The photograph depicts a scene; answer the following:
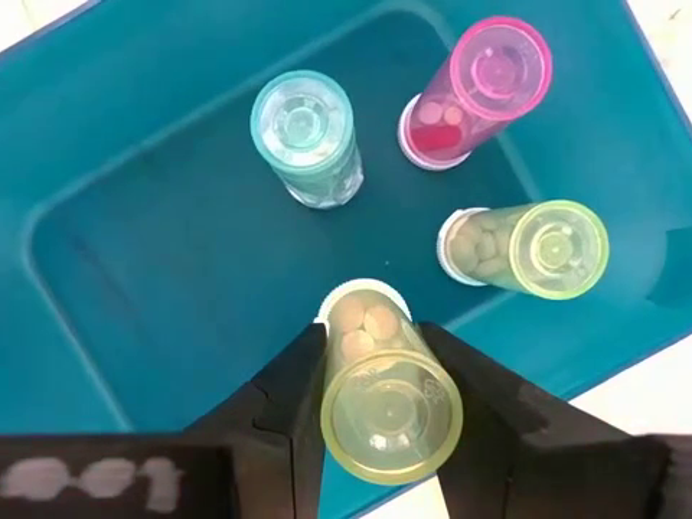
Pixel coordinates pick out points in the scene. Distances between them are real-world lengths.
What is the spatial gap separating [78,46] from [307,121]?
5.7cm

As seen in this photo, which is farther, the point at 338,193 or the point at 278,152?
the point at 338,193

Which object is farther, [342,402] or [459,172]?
[459,172]

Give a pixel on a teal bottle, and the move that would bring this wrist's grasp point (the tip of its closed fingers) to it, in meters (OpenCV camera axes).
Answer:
(304, 133), offset (-0.016, -0.047, -0.010)

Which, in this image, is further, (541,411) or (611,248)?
(611,248)

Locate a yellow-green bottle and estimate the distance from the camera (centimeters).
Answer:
(388, 400), 7.5 centimeters

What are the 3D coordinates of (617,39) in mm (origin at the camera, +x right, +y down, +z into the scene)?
(60, -48, 104)

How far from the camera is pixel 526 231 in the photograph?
4.11 inches

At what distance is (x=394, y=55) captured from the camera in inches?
6.32

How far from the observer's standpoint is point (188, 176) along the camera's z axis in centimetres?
15.9

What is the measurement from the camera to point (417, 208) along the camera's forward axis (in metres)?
0.163

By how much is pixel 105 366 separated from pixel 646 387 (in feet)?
0.639

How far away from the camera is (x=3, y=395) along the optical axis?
12.1cm

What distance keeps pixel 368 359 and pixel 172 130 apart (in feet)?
0.395

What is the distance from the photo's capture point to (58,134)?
0.135 meters

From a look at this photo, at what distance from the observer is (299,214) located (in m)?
0.162

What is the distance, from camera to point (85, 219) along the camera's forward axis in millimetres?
159

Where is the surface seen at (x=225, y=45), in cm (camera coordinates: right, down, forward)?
(-3.5, -6.2, 13.6)

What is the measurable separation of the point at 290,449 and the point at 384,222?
0.371ft
